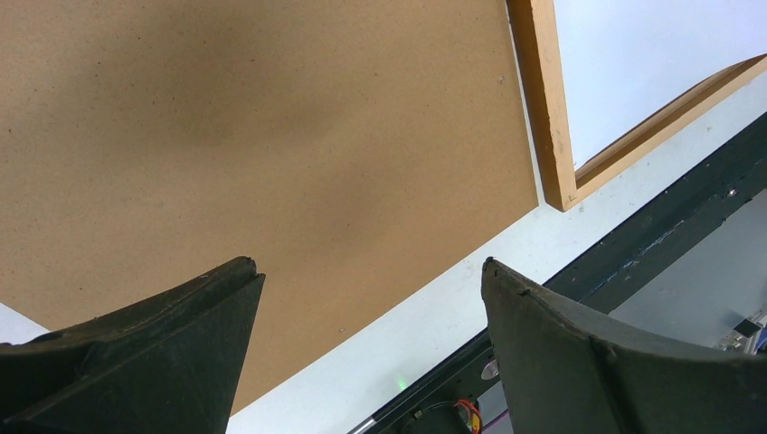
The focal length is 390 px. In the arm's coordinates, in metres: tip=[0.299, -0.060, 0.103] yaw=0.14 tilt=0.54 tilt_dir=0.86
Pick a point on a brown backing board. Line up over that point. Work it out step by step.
Brown backing board: at (291, 133)
Going straight down, the gripper lands at: (306, 174)
Error right in the image ~ -0.006 m
Error up in the image ~ 0.025 m
Image right, in the arm's axes = (cos(yaw), sin(yaw)) = (cos(0.14), sin(0.14)) = (0.990, 0.140)
Image up, in the arm's axes = (-sin(yaw), cos(yaw)) = (-0.140, 0.990)
Move = error right * image right + error up * image up = -0.006 * (0.990, 0.140) + 0.025 * (-0.140, 0.990) = (-0.009, 0.024) m
New position = tip + move = (0.299, -0.060) + (-0.009, 0.024) = (0.290, -0.036) m
Length of the move = sqrt((-0.009)**2 + 0.024**2) = 0.026 m
Already lined up (within 0.02 m)? 0.026 >= 0.02, so no
